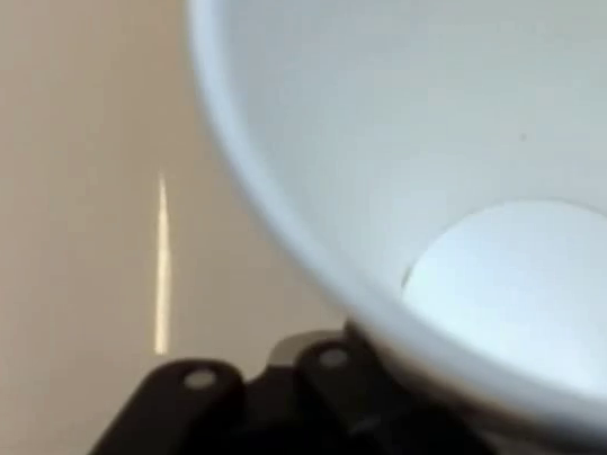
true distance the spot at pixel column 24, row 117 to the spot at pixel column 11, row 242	7.7 cm
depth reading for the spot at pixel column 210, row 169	38.7 cm
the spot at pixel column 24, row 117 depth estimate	34.7 cm
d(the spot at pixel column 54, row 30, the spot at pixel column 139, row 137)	6.2 cm
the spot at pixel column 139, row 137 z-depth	36.4 cm
